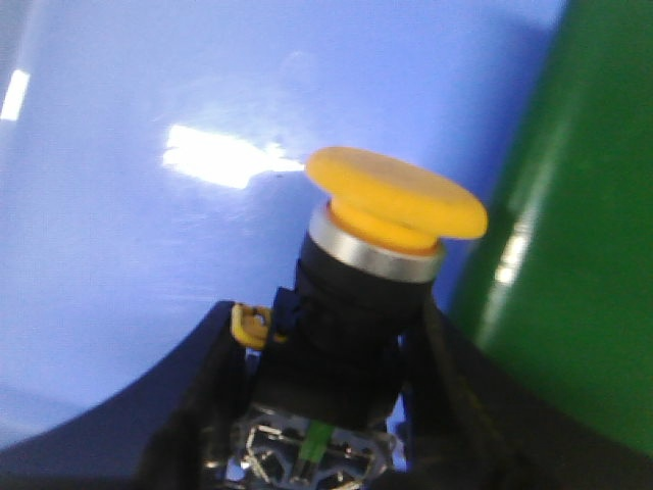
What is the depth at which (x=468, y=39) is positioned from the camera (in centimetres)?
18.9

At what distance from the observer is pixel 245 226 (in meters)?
0.195

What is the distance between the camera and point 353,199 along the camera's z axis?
0.314 feet

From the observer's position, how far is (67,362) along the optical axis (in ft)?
0.643

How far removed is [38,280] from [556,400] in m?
0.182

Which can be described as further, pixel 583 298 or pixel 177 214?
pixel 177 214

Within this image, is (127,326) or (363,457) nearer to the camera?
(363,457)

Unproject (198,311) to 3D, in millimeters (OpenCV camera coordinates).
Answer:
(-50, 34, 196)

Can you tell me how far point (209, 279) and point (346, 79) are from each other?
0.305 ft

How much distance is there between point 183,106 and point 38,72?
0.052 m

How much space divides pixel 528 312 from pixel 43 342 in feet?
0.571

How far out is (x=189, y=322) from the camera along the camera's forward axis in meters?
0.197

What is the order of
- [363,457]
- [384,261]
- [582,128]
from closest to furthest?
[363,457] → [384,261] → [582,128]

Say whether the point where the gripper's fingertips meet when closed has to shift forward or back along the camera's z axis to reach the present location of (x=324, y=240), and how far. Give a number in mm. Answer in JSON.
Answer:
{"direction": "back", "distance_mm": 18}

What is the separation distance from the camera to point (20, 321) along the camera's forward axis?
7.59 inches

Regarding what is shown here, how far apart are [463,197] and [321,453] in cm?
5.8

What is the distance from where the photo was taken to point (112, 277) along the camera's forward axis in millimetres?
193

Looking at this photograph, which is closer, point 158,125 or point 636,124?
point 636,124

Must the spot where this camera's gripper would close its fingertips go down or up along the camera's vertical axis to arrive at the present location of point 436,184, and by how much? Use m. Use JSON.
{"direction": "up", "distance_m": 0.042}

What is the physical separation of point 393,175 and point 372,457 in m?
0.061

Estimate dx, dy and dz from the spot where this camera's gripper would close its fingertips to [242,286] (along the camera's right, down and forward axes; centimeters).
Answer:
(-3.3, -0.9, 7.9)

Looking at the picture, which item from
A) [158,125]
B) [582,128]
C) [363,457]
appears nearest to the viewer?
[363,457]

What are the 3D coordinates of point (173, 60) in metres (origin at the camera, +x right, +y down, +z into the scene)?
(-0.057, -0.061, 0.188)

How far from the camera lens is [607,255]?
137mm

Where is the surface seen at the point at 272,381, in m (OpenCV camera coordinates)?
(-0.008, 0.024, 0.077)

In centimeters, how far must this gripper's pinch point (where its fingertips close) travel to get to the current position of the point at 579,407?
7.8

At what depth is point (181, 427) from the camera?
0.063 m
